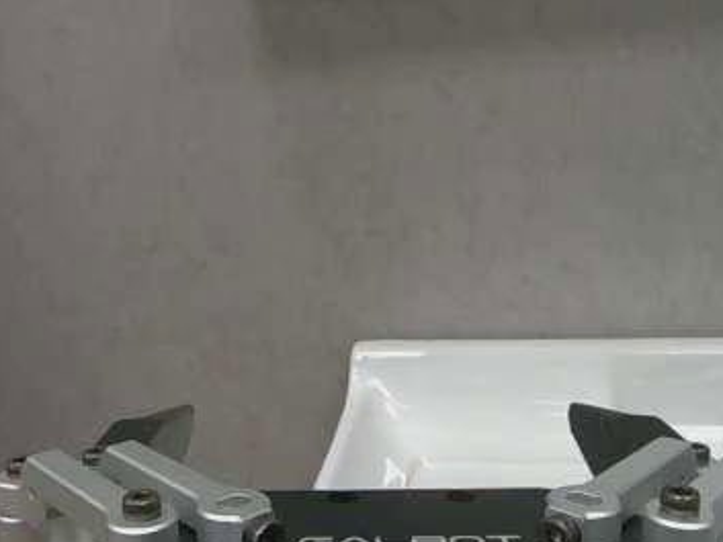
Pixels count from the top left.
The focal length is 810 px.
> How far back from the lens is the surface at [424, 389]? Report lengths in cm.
Maybe 67.0 cm.
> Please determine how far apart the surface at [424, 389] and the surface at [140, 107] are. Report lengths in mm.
Best guess: 336 mm.
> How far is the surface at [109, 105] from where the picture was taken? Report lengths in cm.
About 66.9 cm.
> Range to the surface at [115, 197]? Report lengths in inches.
Estimated at 27.5 in.
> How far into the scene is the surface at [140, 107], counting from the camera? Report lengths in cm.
Looks like 66.5 cm.
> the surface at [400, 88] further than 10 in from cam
yes
